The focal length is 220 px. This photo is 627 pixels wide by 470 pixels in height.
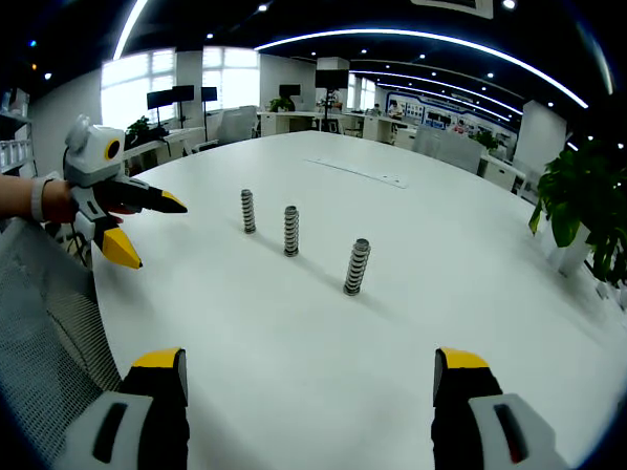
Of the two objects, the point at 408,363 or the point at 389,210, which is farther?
the point at 389,210

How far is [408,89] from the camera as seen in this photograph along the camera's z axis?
5.932 meters

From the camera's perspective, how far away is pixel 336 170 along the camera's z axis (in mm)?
548

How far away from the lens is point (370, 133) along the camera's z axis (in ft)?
15.918

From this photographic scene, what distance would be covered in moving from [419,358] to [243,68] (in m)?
5.891

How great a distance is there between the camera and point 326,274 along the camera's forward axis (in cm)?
23.2

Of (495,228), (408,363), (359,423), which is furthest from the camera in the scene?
(495,228)

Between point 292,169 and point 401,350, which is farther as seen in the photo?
point 292,169

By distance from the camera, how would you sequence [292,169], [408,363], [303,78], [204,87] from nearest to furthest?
[408,363]
[292,169]
[204,87]
[303,78]

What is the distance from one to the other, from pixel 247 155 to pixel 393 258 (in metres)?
0.584

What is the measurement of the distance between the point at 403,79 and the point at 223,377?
8.570 m

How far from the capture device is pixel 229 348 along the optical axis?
0.497 ft

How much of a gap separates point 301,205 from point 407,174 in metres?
0.381

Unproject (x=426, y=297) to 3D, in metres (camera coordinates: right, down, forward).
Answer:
(0.121, 0.065, 0.207)

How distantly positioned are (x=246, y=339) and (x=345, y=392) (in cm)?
9.0

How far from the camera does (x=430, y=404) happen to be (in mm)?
111

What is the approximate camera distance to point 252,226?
0.947ft

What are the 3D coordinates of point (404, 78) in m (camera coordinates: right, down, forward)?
(3.145, -5.533, 5.745)

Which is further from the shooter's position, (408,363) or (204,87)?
(204,87)

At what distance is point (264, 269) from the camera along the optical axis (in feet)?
0.768

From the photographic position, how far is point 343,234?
0.298 m

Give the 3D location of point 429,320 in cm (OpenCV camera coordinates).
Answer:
(11.4, 8.2, 18.2)

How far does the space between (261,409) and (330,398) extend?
5.0 centimetres
